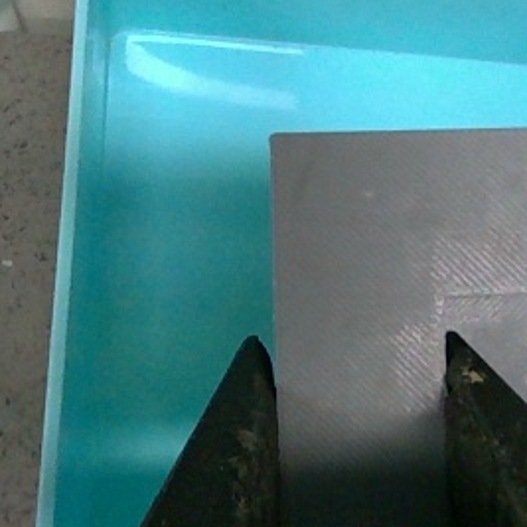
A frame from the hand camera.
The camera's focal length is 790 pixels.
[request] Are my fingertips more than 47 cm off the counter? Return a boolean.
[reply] false
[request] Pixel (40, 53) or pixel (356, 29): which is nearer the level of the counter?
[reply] pixel (40, 53)
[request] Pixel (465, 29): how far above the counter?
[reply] 2.8 cm
